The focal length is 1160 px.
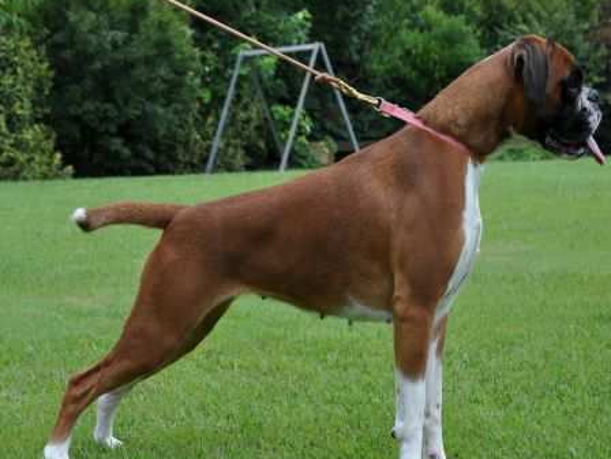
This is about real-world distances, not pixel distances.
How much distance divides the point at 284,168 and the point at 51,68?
488 cm

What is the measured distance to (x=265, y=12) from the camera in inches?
1016

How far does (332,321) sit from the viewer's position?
24.3ft

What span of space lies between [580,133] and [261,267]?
1325 mm

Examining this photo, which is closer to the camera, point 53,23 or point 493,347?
point 493,347

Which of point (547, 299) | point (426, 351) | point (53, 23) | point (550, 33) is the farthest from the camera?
point (550, 33)

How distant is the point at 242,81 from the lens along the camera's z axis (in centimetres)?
2502

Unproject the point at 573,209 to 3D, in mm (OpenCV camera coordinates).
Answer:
(3079, -228, 13531)

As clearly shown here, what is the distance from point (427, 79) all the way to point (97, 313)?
2173 centimetres

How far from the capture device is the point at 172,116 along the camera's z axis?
23072 mm

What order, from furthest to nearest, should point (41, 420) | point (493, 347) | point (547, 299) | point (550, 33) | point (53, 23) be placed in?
point (550, 33), point (53, 23), point (547, 299), point (493, 347), point (41, 420)

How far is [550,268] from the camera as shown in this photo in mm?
9289

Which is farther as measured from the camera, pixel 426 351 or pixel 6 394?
pixel 6 394

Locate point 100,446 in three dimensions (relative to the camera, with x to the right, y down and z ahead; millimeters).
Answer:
(-851, 896, 4807)

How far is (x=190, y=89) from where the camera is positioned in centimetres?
2334

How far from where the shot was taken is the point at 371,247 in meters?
4.36

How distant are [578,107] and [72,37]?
729 inches

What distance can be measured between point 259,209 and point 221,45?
69.2ft

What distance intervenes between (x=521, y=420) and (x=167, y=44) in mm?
18527

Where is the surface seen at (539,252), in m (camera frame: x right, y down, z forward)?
(2.03, 0.20, 10.23)

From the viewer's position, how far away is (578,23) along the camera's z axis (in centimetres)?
3094

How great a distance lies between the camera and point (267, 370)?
603cm

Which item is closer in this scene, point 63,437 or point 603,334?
point 63,437
